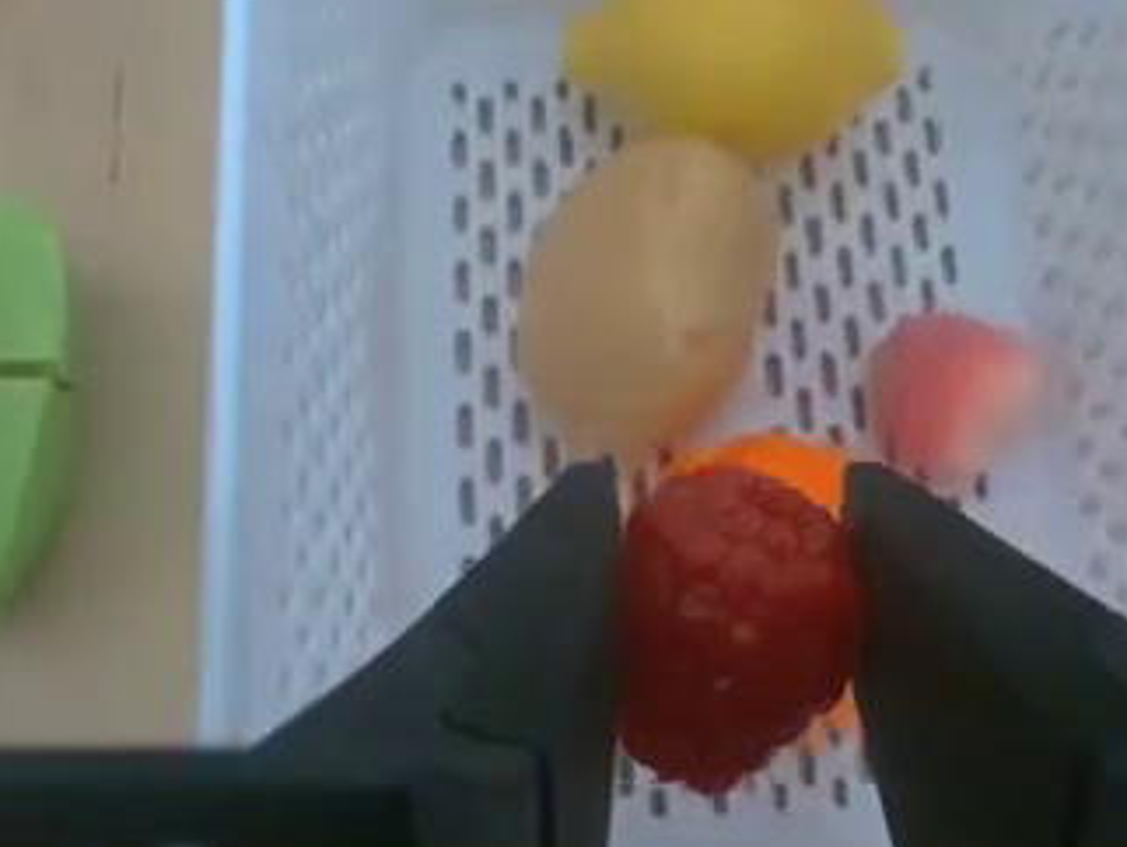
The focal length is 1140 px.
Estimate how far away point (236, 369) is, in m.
0.138
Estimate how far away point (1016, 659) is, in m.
0.070
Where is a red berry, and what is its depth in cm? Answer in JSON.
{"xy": [736, 579], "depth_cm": 9.3}
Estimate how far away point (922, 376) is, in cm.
21.2
